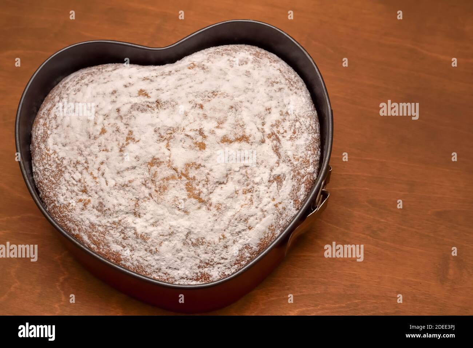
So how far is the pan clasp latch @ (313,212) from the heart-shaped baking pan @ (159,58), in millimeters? 194 millimeters
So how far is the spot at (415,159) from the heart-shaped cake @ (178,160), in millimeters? 249 millimeters
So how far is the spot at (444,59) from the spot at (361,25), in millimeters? 91 millimeters
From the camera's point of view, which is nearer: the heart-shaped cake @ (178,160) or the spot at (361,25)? the heart-shaped cake @ (178,160)
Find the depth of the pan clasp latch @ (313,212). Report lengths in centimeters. 60.8 centimeters
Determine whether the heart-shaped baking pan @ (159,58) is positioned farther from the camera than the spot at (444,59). no
